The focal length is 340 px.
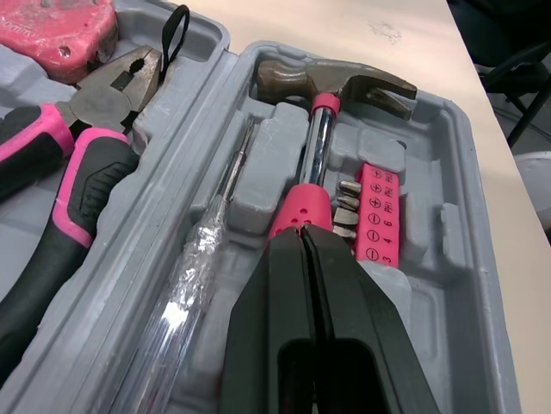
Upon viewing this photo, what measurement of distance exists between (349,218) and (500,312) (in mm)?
58

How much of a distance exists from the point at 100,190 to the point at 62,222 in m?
0.015

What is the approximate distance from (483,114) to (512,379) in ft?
0.535

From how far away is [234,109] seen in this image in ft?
0.469

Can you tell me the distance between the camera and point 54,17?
0.499 feet

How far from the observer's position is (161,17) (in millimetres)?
175

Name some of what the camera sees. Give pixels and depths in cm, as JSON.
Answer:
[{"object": "hammer", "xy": [331, 81], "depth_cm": 15.7}]

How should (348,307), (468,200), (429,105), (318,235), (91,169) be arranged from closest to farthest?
(348,307) → (318,235) → (91,169) → (468,200) → (429,105)

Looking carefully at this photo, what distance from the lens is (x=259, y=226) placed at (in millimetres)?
120

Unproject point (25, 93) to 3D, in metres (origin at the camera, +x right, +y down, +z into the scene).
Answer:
(-0.099, -0.046, 0.135)

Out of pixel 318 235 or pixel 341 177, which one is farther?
pixel 341 177

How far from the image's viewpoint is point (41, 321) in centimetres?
8.7

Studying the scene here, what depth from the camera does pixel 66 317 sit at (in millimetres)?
86

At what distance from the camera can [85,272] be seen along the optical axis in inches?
3.68

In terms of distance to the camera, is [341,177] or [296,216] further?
[341,177]

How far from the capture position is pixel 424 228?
0.419 ft

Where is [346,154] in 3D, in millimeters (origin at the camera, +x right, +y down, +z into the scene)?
(31, -22, 144)
